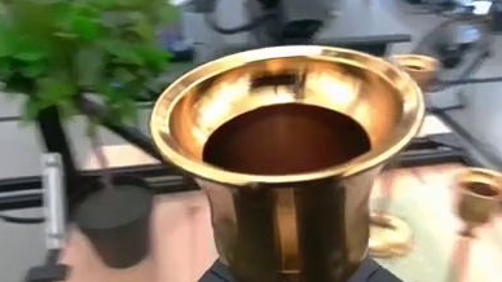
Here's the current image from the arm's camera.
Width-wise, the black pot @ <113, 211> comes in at 0.10 m.
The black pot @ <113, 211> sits 0.58 m from the camera.
